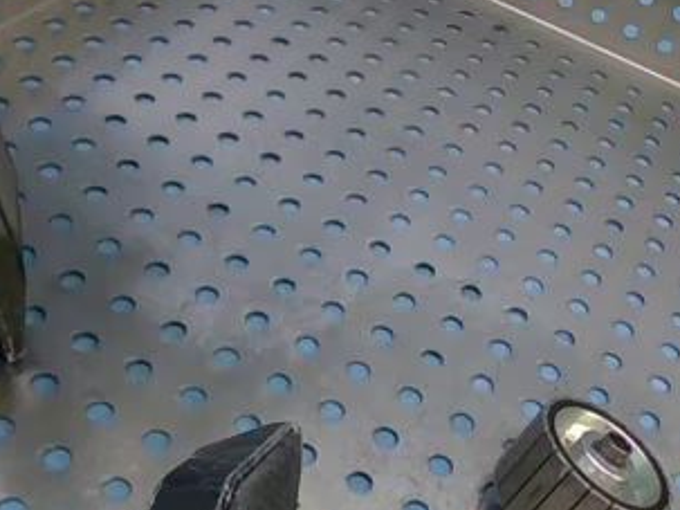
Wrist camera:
The estimated distance from the spot at pixel x=555, y=443 to the loose roller near x=580, y=486 is 10 millimetres.
Of the spot at pixel x=164, y=59 and the loose roller near x=580, y=486, the more remote from the camera is the spot at pixel x=164, y=59.
The straight-line distance between the spot at pixel x=595, y=50 and the spot at pixel x=164, y=59 is 180 millimetres.
Of the spot at pixel x=324, y=156 and the spot at pixel x=308, y=403, nearest the camera position is the spot at pixel x=308, y=403.
The estimated depth of the spot at pixel x=555, y=317 from the camera is 253 millimetres.
The distance between the camera and the spot at pixel x=595, y=50 comes out to 374 millimetres.
Given the spot at pixel x=461, y=288 and the spot at pixel x=555, y=443, the farther one from the lens is the spot at pixel x=461, y=288.
